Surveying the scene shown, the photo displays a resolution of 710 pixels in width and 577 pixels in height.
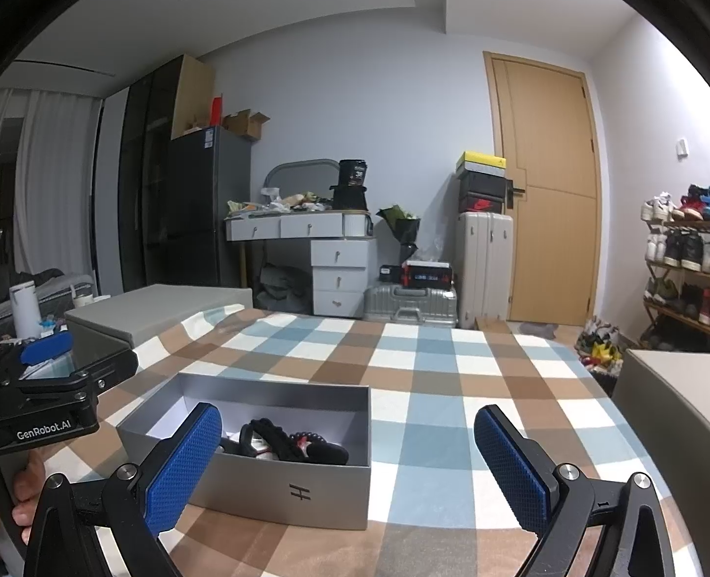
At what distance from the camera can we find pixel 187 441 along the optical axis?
0.075 meters

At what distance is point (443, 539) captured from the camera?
14.1cm

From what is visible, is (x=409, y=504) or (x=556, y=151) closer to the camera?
(x=409, y=504)

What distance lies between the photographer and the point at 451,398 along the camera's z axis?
1.063 feet

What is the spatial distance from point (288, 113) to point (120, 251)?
77.20 inches

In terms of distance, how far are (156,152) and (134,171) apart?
0.326 meters

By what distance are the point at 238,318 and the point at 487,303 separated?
1390 mm

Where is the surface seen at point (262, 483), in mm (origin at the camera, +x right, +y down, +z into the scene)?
(-55, 115, 147)

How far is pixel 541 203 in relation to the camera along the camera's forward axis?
1.847 metres

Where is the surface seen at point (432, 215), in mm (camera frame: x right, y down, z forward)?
(541, -520, 2053)

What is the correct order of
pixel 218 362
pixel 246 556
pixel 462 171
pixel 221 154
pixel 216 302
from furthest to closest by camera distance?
pixel 221 154
pixel 462 171
pixel 216 302
pixel 218 362
pixel 246 556

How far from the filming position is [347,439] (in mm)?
244

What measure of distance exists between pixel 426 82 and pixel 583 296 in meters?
2.011

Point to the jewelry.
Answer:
(288, 445)

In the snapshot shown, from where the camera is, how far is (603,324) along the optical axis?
1.545 m

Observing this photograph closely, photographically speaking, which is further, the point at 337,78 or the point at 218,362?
the point at 337,78

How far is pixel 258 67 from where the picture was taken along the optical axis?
206.3cm

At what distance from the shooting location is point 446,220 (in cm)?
204.1
